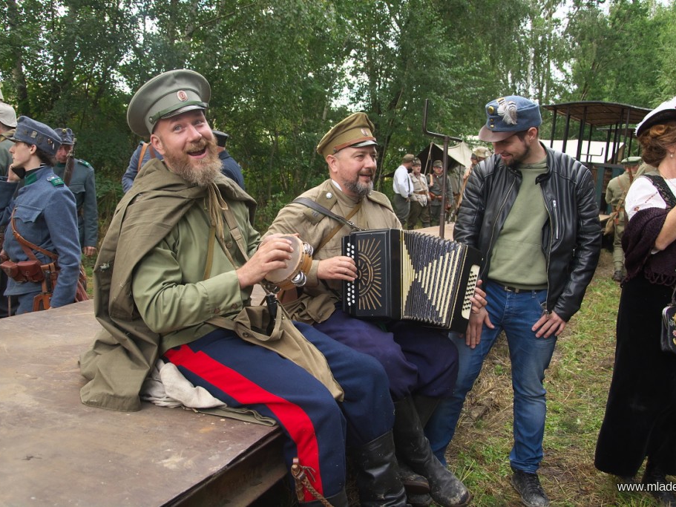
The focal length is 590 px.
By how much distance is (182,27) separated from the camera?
11.1m

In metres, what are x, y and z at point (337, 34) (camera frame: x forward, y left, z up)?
(13.85, 0.02, 5.14)

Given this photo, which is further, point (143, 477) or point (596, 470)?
point (596, 470)

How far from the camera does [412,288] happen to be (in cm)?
302

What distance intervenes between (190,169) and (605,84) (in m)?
34.2

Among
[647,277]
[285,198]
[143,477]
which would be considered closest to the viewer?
[143,477]

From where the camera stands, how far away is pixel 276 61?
12321mm

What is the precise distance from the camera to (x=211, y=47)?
11.5 m

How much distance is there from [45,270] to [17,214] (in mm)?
390

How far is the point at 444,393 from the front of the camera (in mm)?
3097

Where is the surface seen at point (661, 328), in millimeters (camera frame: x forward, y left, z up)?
(2969, -1642, -380)

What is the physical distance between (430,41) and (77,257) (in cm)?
1672

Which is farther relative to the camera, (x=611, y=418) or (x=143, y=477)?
(x=611, y=418)

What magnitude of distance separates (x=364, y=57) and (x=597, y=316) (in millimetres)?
13589

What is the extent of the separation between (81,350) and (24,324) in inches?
25.3

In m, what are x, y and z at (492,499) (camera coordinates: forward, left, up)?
(3.23, -0.85, -1.35)

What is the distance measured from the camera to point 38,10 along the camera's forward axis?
9.53m

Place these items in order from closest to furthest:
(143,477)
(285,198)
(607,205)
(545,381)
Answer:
1. (143,477)
2. (545,381)
3. (607,205)
4. (285,198)

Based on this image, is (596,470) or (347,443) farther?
(596,470)

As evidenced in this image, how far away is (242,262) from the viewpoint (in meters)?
2.71

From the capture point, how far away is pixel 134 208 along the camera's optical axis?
7.72 ft

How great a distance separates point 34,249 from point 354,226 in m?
2.07

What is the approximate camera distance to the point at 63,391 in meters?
2.61
